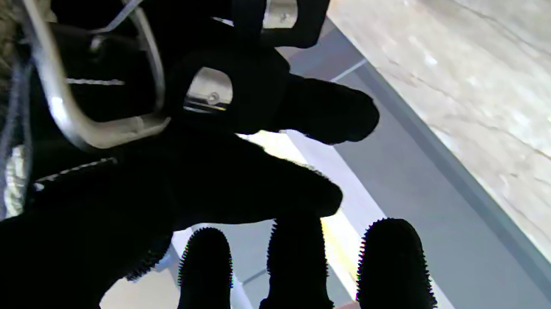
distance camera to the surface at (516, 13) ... 22.1 centimeters
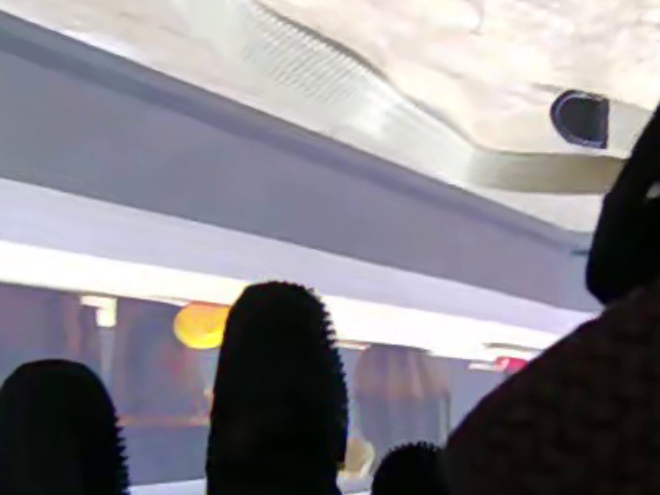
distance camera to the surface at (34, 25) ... 49.3 centimeters
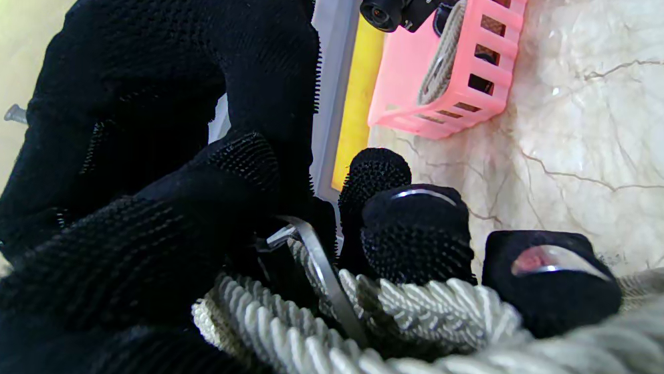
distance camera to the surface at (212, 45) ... 10.5 centimeters
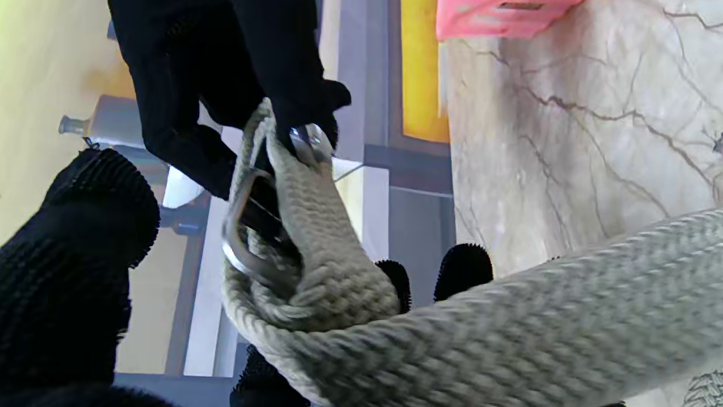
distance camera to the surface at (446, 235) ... 51.2 centimeters
